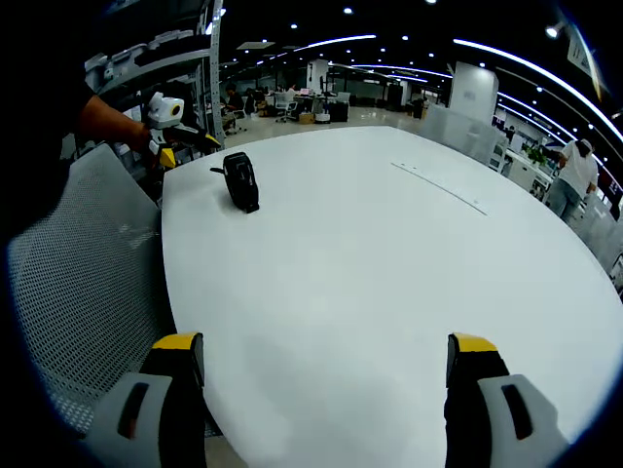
How far into the scene is the spot at pixel (x=406, y=228), counting from the camera?
32.1cm
Say which is more distant from the camera: the spot at pixel (x=393, y=185) or the spot at pixel (x=343, y=346).
the spot at pixel (x=393, y=185)
How far is the spot at pixel (x=343, y=346) away from the spot at pixel (x=264, y=375)?
8.1cm
depth of the spot at pixel (x=153, y=149) relative to the spot at pixel (x=300, y=332), how much more
7.6cm
Could you estimate how far the spot at pixel (x=274, y=238) is from the camera?
29.5cm
